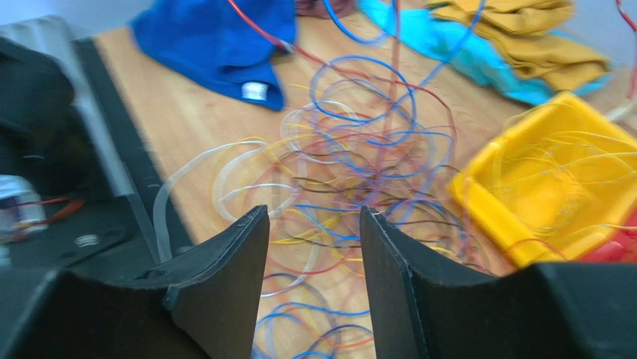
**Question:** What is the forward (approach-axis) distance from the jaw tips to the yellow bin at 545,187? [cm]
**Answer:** 15.2 centimeters from the fingertips.

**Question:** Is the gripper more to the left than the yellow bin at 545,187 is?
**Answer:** yes

